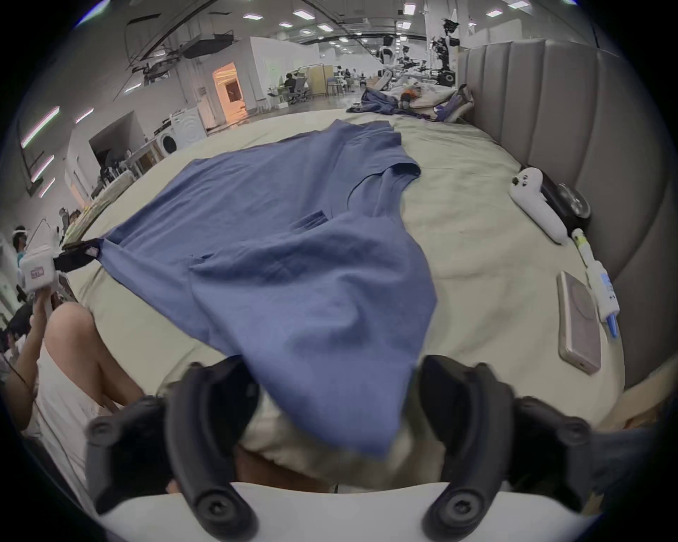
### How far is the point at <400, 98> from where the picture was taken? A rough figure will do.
around 58 cm

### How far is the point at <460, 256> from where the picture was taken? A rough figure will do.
around 16 cm

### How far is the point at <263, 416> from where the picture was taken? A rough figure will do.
around 10 cm

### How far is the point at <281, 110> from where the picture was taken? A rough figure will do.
around 424 cm

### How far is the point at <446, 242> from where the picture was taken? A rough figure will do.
around 17 cm

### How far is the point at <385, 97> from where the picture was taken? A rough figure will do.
around 63 cm

